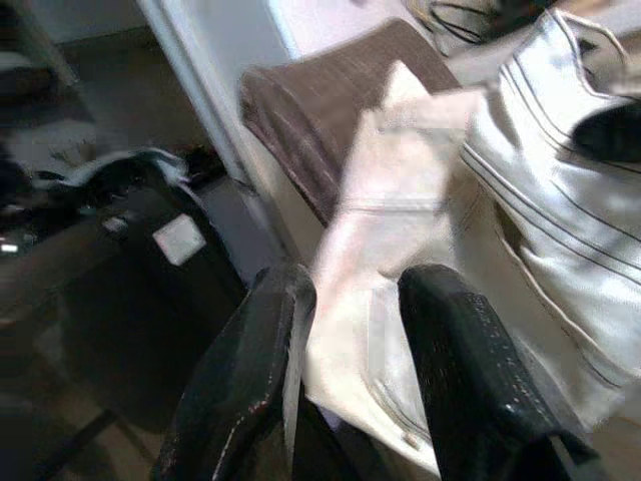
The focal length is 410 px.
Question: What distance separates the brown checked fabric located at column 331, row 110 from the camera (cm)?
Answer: 37.5 cm.

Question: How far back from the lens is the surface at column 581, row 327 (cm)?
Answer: 21.9 cm.

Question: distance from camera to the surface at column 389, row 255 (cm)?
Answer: 32.0 cm.

